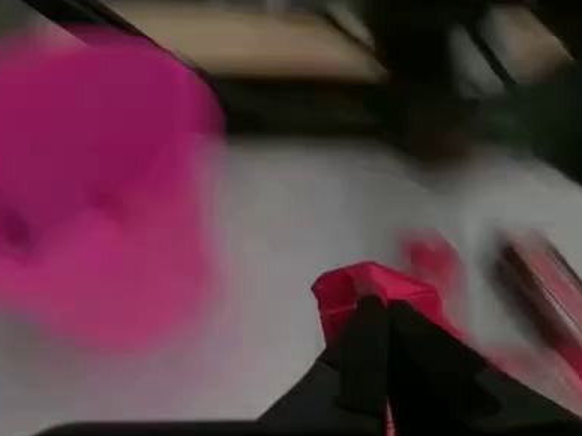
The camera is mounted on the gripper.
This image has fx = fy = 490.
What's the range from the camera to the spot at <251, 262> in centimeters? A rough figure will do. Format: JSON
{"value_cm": 32}

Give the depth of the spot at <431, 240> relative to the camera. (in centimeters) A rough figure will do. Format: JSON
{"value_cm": 31}

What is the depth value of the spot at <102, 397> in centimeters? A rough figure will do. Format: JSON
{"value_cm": 27}

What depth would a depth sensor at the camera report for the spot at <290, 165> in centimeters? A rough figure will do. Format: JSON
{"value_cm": 38}

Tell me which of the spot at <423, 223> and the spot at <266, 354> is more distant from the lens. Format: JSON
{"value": "spot at <423, 223>"}

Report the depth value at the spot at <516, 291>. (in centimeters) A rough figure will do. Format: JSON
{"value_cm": 28}

